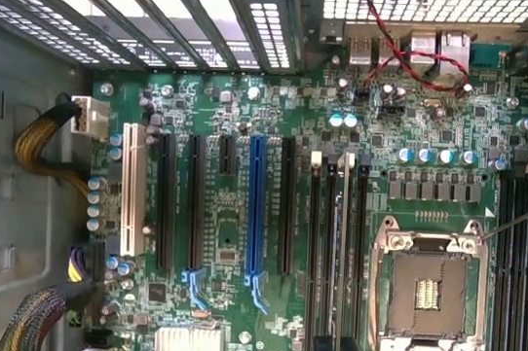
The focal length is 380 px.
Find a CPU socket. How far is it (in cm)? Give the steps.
Pixel: (425, 339)
Endpoints: (369, 295), (485, 301)
Size in pixels = sqrt((485 - 369)^2 + (301 - 295)^2) = 116 px
Real size ≈ 7.8 cm
Distance = focal length * real size / size in pixels = 380 * 7.8 / 116 = 25.6 cm
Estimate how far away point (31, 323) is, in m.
0.182
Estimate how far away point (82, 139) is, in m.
0.255
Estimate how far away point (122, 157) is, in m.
0.254
